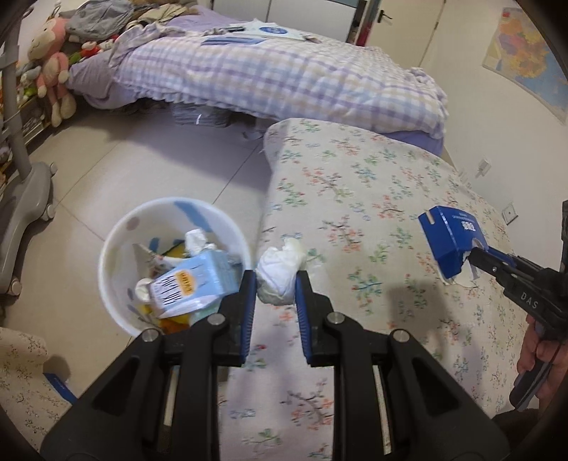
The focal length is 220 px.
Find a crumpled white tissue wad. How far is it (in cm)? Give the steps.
Location: (280, 275)
Opposite edges: (256, 264), (296, 275)
Span in pixels = sqrt((296 - 256)**2 + (275 - 264)**2) = 41 px
Actual span ~ 2.3 cm
Distance from the camera = focal length * actual span / span in pixels = 220 * 2.3 / 41 = 12.3 cm
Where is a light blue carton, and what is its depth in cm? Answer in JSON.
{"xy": [192, 284], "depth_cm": 21.7}
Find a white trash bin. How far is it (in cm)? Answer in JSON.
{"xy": [114, 284], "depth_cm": 20.3}
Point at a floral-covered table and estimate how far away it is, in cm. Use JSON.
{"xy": [373, 199], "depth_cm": 30.9}
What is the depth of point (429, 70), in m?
1.630
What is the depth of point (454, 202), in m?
0.359
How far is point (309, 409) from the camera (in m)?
0.142
